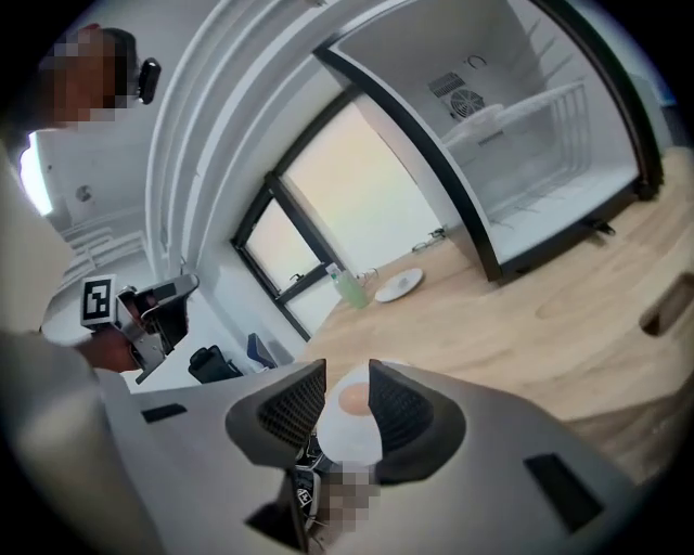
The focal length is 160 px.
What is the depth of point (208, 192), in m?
1.010
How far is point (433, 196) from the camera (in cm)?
28.9
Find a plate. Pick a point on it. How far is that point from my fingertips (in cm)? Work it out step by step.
Where the fingertips would meet: at (336, 357), depth ≈ 10.7 cm
Plate: at (401, 284), depth ≈ 43.0 cm
Forward = object depth - fingertip depth = 43.0 - 10.7 = 32.3 cm
Right of the fingertips ≈ 15.5 cm
Down from the fingertips ≈ -4.2 cm
Total distance = √(forward² + right² + down²) = √(32.3² + 15.5² + (-4.2)²) = 36.1 cm
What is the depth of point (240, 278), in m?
1.521
